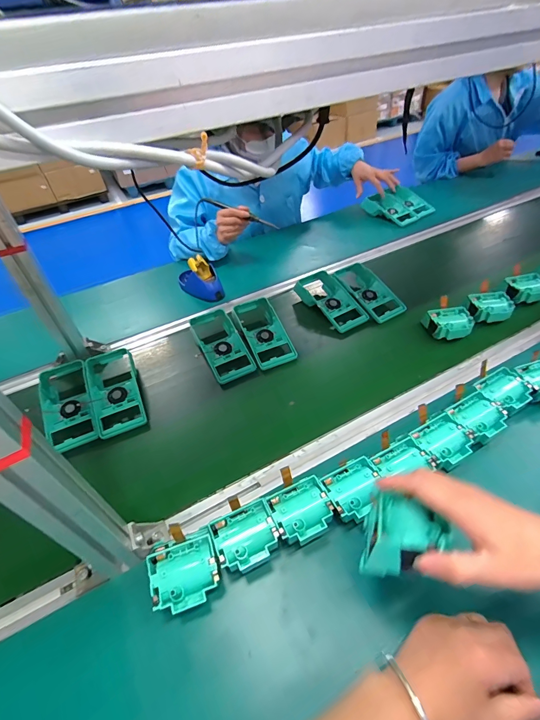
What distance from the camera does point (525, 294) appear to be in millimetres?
752

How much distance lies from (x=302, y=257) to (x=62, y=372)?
855mm

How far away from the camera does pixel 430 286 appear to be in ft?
5.283

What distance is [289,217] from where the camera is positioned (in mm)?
1193

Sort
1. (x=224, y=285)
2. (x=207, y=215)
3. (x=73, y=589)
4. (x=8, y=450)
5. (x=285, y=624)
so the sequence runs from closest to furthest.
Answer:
(x=8, y=450), (x=285, y=624), (x=73, y=589), (x=207, y=215), (x=224, y=285)

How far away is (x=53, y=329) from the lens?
666 millimetres

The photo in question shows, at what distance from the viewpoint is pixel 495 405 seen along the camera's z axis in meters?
0.521

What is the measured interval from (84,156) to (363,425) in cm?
50.0

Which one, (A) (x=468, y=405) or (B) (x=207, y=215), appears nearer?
(A) (x=468, y=405)

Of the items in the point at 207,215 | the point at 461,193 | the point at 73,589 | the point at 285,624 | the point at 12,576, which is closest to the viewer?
the point at 285,624

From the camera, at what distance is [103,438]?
0.590m

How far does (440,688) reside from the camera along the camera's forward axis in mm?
290

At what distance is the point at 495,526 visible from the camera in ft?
0.949

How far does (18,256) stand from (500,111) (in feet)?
5.740

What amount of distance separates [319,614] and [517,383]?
17.49 inches

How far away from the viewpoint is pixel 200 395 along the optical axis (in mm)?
656

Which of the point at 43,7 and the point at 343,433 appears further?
the point at 343,433

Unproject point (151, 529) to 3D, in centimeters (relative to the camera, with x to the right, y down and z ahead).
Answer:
(-15.7, 22.5, 46.4)

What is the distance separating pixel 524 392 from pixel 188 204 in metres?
0.966

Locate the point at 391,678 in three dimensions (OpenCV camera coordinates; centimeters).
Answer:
(10.5, 27.6, 30.2)

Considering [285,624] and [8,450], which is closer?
[8,450]

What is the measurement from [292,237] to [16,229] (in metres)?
0.875

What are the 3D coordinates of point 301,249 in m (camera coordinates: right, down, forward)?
(0.111, -0.391, 1.236)
